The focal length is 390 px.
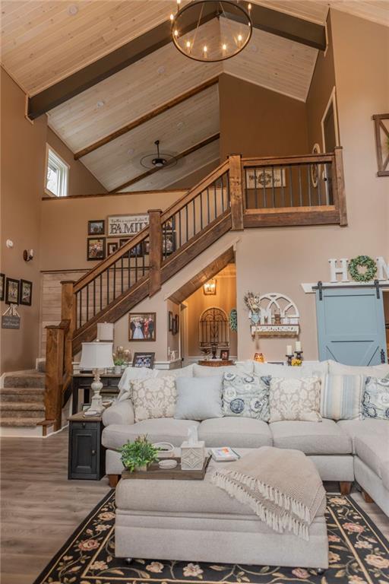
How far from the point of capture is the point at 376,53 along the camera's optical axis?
6.16 m

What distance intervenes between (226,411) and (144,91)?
7371mm

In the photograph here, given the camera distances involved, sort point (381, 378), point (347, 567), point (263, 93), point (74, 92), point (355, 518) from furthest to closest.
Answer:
point (263, 93) > point (74, 92) > point (381, 378) > point (355, 518) > point (347, 567)

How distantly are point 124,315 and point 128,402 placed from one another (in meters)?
2.30

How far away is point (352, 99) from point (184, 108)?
4.64m

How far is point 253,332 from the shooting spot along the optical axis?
19.2ft

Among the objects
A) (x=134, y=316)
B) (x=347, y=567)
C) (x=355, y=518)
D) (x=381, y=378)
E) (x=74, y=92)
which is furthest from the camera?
(x=74, y=92)

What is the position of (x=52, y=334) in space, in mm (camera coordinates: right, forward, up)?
(-2074, 5750, -628)

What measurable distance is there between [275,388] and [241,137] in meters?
6.96

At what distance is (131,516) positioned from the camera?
2.30m

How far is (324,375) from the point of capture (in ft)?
12.9

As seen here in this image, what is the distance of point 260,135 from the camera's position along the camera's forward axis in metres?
9.03

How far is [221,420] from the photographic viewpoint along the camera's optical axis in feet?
11.9

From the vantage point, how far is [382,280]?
5.78 metres

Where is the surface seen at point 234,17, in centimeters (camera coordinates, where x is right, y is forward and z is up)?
(75, 743, 520)

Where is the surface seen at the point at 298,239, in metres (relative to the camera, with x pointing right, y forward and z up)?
(1.60, 6.00, 0.81)

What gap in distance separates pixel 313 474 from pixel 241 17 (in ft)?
26.0

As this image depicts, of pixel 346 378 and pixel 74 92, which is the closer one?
pixel 346 378

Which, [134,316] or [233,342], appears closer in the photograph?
[134,316]

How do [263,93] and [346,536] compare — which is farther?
[263,93]

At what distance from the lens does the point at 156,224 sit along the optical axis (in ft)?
20.4

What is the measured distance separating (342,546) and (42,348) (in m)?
6.66

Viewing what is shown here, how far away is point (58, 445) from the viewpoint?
4.86 metres
